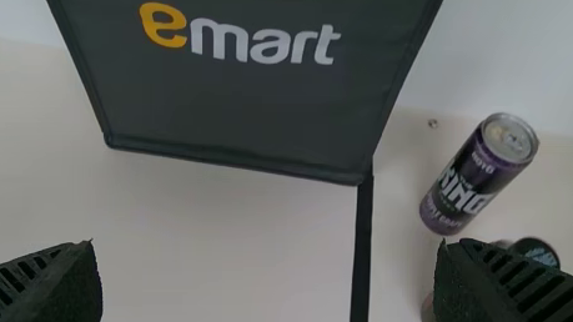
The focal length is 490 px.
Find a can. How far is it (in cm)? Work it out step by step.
Position in the image: (477, 175)
Edges: (456, 154), (496, 194)
Span in the image = sqrt((496 - 456)^2 + (194 - 154)^2) = 57 px
Actual span ≈ 5.3 cm
Depth = focal length * actual span / span in the image = 490 * 5.3 / 57 = 45.6 cm
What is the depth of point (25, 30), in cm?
57.8
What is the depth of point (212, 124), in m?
0.487
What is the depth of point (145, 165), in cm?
54.2
